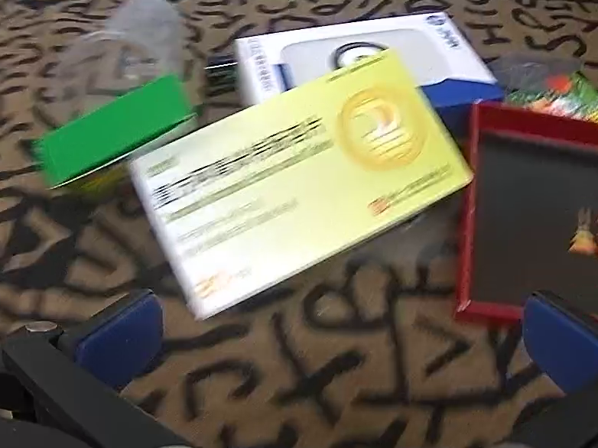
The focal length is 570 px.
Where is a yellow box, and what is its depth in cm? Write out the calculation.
Position in the image: (309, 172)
Opposite edges: (160, 242), (434, 115)
Apparent size = sqrt((434 - 160)^2 + (242 - 115)^2) = 302 px
Real size: about 11.8 cm
Distance = focal length * real size / apparent size = 570 * 11.8 / 302 = 22.3 cm
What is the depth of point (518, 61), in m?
0.33
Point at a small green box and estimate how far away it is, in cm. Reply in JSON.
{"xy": [83, 158], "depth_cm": 18.9}
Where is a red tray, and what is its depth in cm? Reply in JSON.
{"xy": [534, 161], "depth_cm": 24.9}
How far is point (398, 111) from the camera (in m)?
0.23
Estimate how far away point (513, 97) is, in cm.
28.0
